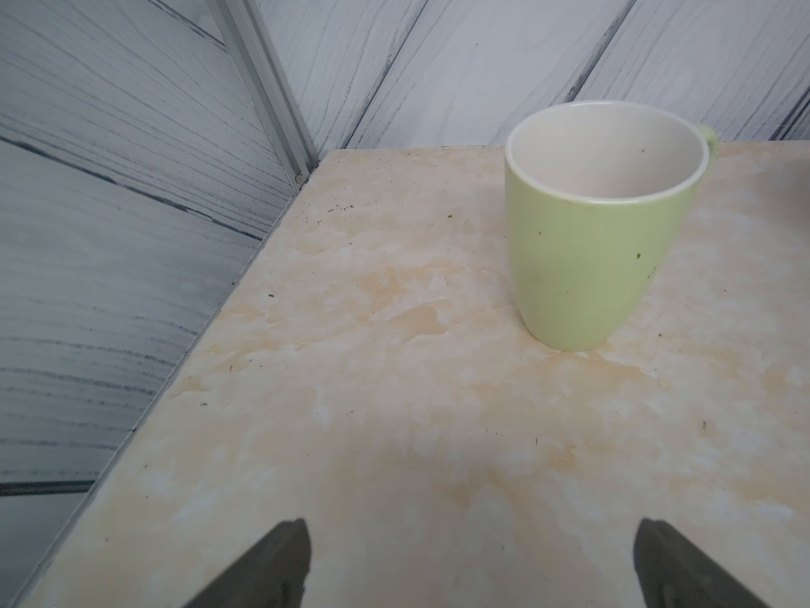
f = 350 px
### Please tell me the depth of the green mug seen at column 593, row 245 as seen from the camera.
138mm.

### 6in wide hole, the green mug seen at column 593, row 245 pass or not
Yes.

